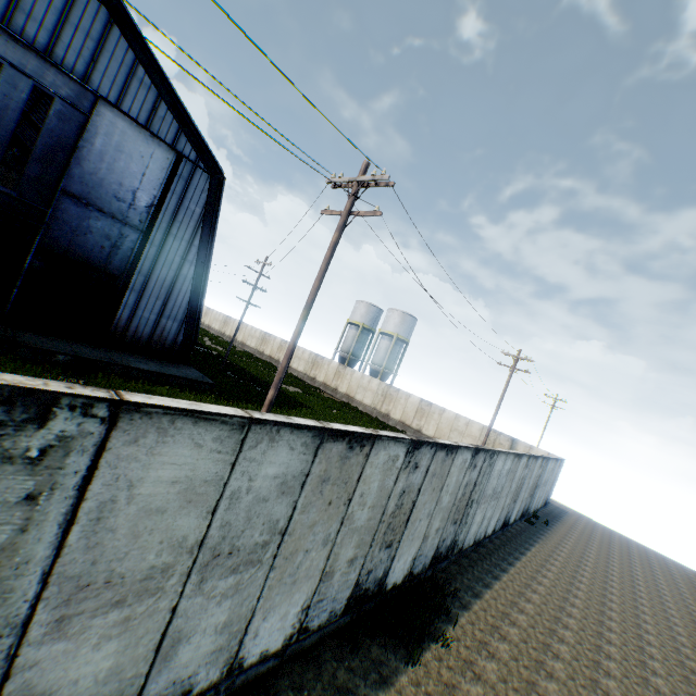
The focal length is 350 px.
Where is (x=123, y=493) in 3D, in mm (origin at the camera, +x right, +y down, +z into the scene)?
(-1811, 1171, 2807)

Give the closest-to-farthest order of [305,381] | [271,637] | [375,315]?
[271,637] < [305,381] < [375,315]

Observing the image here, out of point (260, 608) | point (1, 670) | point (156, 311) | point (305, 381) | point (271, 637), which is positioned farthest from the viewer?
point (305, 381)

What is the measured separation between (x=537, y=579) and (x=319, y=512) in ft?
38.8

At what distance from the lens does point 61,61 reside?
1405cm

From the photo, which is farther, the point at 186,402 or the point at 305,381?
the point at 305,381

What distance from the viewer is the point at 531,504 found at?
748 inches

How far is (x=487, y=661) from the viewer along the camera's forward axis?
7172mm

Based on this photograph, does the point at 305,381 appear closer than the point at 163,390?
No

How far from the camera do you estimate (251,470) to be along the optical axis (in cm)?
373

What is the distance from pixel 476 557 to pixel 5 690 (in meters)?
12.7

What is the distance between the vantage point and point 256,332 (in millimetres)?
50594

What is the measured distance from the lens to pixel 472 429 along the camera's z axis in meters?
29.2

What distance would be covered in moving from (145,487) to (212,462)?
1.92 ft

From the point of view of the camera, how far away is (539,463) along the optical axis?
1741 cm

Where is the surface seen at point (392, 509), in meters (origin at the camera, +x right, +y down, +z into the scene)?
(0.82, 3.02, 6.50)

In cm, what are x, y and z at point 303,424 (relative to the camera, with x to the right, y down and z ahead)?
(-52, 91, 412)

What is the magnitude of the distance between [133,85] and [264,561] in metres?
20.6

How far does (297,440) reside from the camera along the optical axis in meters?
4.12

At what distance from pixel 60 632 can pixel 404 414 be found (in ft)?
104

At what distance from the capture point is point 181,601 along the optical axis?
139 inches

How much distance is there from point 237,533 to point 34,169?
18.2 meters
